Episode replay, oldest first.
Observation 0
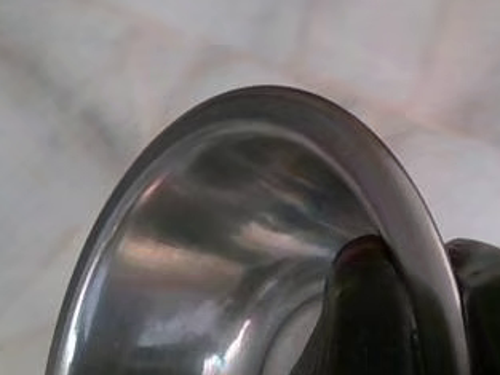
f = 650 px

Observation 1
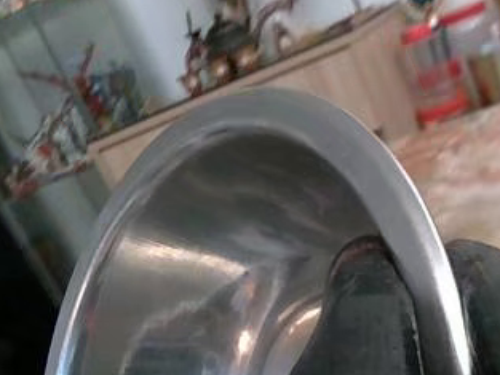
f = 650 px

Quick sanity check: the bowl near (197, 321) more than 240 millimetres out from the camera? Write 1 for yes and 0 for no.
0
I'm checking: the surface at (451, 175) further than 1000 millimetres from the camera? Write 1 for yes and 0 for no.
0
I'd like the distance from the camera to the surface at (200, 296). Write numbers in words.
One hundred sixty-three millimetres.
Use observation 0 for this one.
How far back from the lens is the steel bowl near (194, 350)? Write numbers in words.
One hundred seventy-two millimetres.
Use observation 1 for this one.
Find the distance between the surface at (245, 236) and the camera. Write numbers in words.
One hundred fifty-four millimetres.
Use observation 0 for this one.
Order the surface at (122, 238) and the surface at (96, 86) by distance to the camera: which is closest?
The surface at (122, 238).
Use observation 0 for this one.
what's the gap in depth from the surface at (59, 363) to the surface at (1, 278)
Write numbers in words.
Six hundred fifty-one millimetres.
